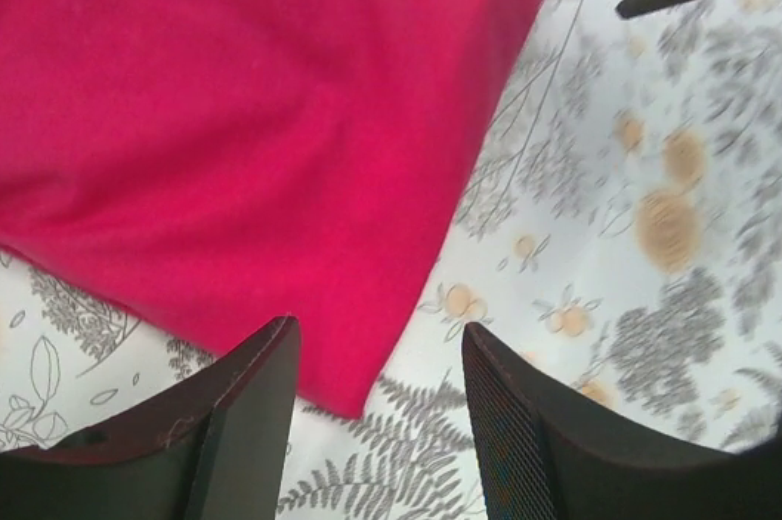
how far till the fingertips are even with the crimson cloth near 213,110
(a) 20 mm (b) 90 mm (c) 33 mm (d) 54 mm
(b)
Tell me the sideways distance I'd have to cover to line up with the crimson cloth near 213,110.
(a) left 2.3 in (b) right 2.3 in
(a)
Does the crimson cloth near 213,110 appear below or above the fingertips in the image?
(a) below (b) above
(b)
